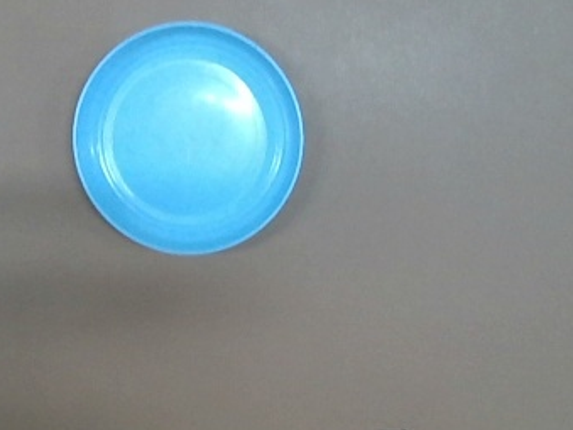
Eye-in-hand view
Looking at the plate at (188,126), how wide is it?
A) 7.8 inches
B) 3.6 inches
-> A
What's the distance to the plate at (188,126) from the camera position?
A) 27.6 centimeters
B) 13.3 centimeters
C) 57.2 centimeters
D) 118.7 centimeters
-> C
